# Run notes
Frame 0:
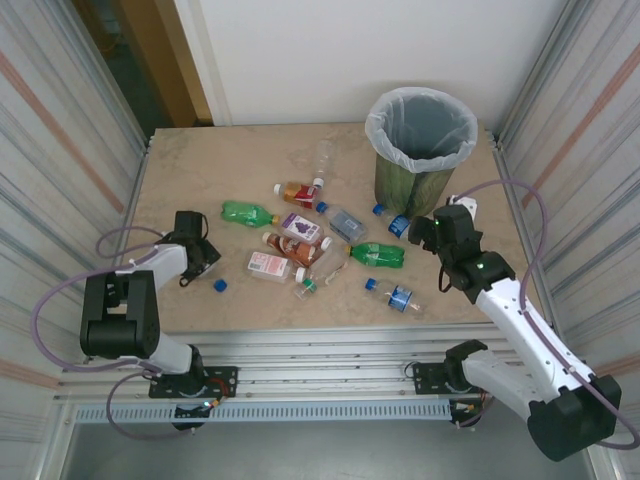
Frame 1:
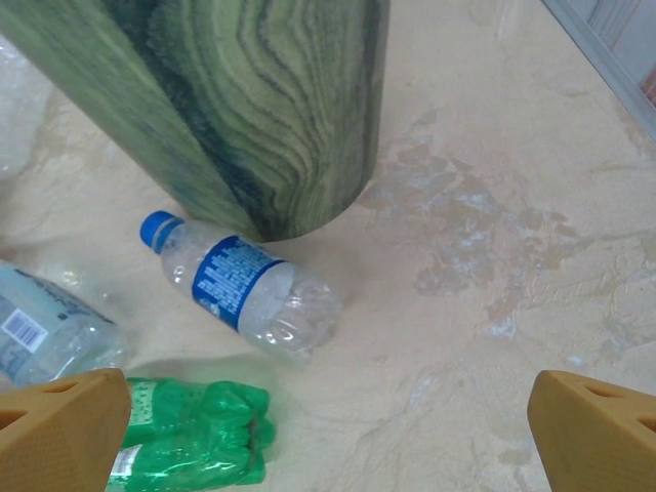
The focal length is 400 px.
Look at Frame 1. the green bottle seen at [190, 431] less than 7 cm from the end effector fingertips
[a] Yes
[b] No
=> b
